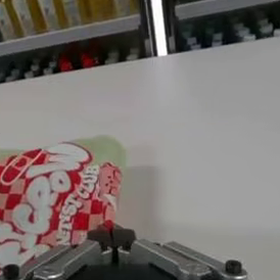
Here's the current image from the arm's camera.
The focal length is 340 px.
Comparing the shirt at pixel (40, 206) with the spot at (193, 88), the nearer to the camera is the shirt at pixel (40, 206).
Comparing the spot at (43, 133) with the spot at (202, 35), the nearer to the camera is the spot at (43, 133).
Comparing the spot at (18, 9) with the spot at (246, 97), the nearer to the camera is the spot at (246, 97).
Comparing the spot at (65, 4) with the spot at (30, 205), the nearer to the camera is the spot at (30, 205).
The straight-line distance between the spot at (18, 9) and the shirt at pixel (40, 206) is 90.8cm.
Taking depth into account, the spot at (30, 205) and the spot at (193, 88) are 24.5cm apart.
